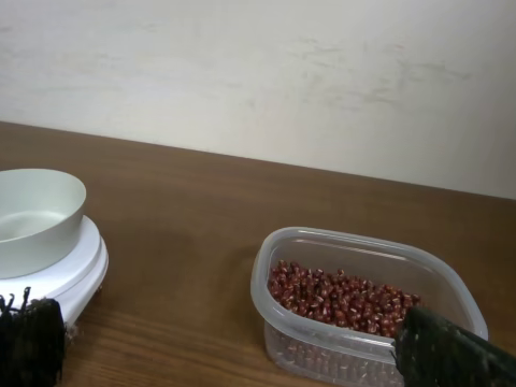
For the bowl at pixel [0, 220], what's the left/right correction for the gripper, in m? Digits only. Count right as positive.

-0.225

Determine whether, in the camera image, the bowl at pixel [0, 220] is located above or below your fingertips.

above

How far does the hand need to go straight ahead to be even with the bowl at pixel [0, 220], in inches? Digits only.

8.5

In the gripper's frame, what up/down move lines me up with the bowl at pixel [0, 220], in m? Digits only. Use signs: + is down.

0.090

